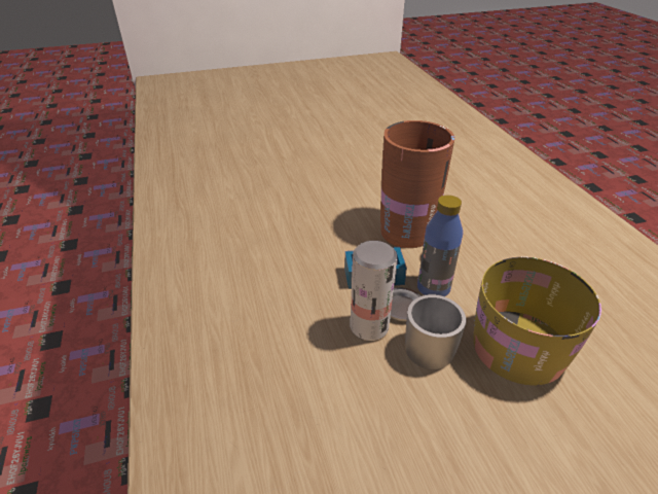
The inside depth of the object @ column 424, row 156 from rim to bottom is 17.7 centimetres.
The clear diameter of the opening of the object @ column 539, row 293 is 13.1 centimetres.
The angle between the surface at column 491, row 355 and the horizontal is 83 degrees.
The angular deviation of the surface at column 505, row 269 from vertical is 2 degrees.
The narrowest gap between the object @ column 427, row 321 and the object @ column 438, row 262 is 6.3 centimetres.
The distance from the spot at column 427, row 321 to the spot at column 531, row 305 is 15.0 centimetres.
